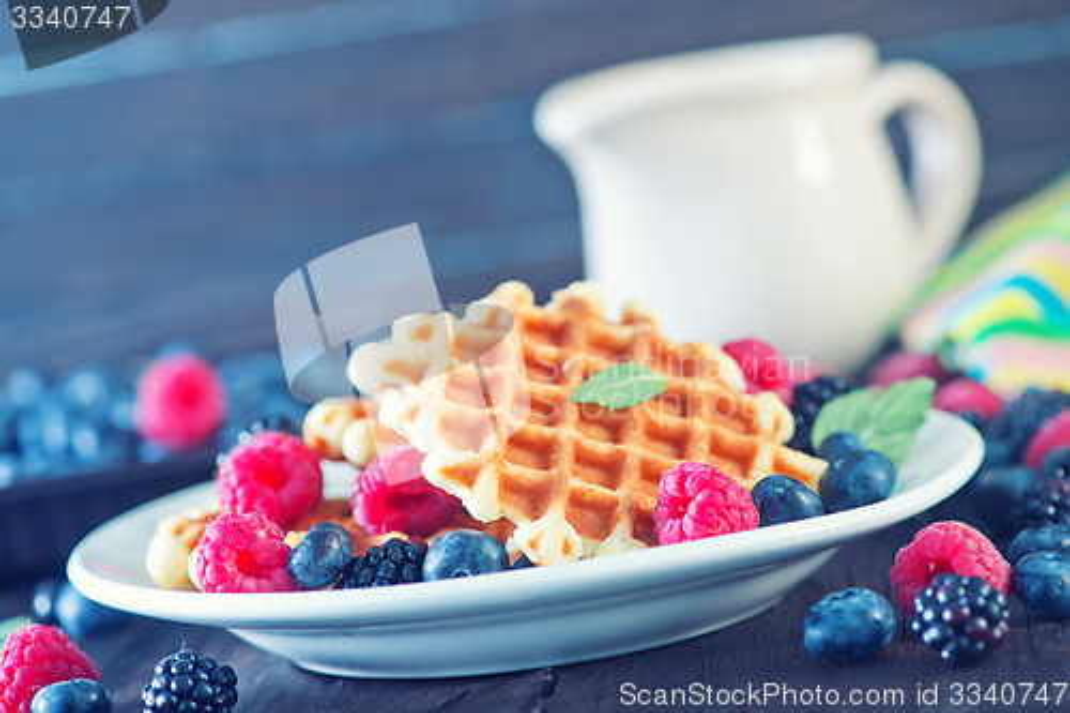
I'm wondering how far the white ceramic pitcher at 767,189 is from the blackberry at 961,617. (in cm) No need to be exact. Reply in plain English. The 3D distance between the blackberry at 961,617 and the white ceramic pitcher at 767,189 comes to 23 cm.
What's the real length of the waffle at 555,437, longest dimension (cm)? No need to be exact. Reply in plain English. The longest side of the waffle at 555,437 is approximately 11 cm.
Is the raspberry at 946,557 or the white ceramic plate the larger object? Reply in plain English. When the white ceramic plate is compared to the raspberry at 946,557, the one with the greater longest dimension is the white ceramic plate.
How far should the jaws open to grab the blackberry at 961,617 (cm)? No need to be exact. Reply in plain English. The true width of the blackberry at 961,617 is 2 cm.
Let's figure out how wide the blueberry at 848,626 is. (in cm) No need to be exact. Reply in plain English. To grasp the blueberry at 848,626, the gripper must open about 2 cm.
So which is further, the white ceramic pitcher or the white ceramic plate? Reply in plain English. Between the white ceramic pitcher and the white ceramic plate, the more distant from the lens is the white ceramic pitcher.
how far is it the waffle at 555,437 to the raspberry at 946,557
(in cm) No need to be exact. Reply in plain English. The 3D distance between the waffle at 555,437 and the raspberry at 946,557 comes to 9 cm.
